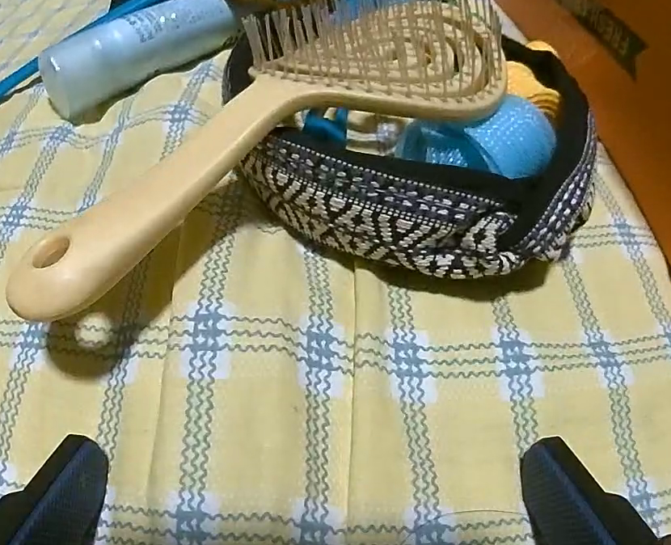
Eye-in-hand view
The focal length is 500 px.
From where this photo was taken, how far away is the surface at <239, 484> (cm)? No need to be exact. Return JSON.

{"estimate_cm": 10}

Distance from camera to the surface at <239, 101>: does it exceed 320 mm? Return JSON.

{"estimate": false}

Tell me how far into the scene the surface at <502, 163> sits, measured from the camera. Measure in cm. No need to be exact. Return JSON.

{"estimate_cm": 14}

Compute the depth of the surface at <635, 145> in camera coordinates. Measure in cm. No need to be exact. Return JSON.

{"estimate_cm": 16}

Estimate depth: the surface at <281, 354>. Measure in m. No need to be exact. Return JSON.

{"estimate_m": 0.12}

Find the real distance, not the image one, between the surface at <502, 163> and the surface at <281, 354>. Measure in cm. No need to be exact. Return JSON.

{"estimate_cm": 8}

